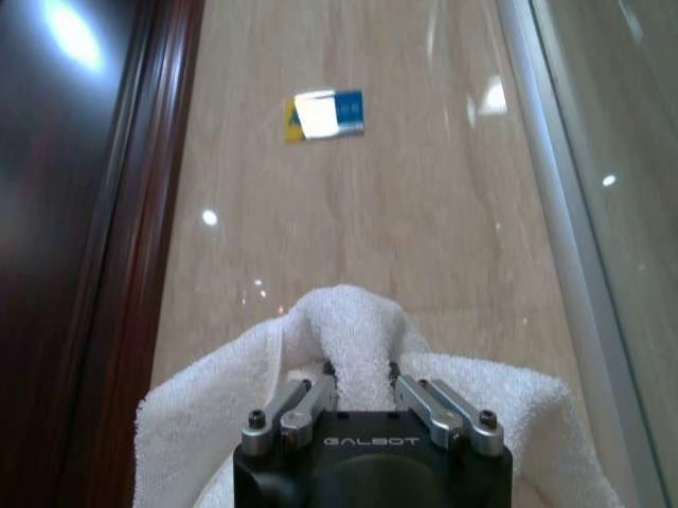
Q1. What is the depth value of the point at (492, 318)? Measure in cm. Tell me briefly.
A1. The distance from the camera to the point at (492, 318) is 44.5 cm.

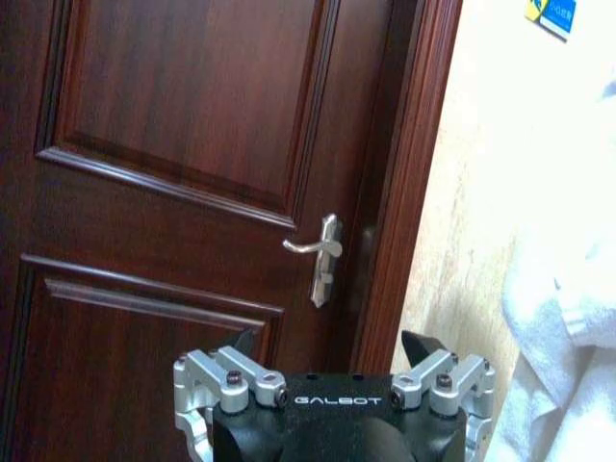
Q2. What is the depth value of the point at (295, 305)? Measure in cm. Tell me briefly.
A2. The distance from the camera to the point at (295, 305) is 69.2 cm.

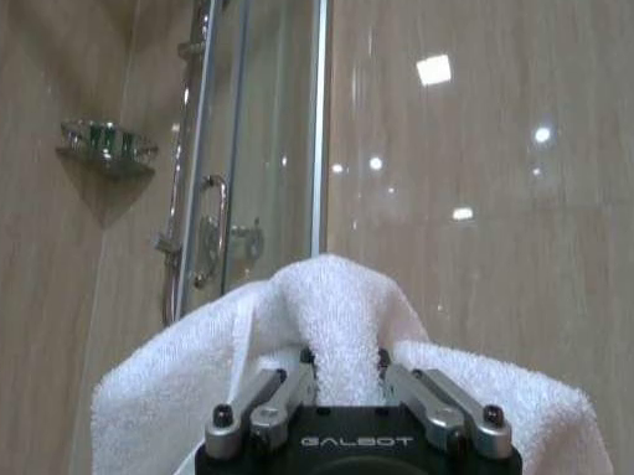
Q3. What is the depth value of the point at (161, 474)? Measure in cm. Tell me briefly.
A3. The distance from the camera to the point at (161, 474) is 20.0 cm.

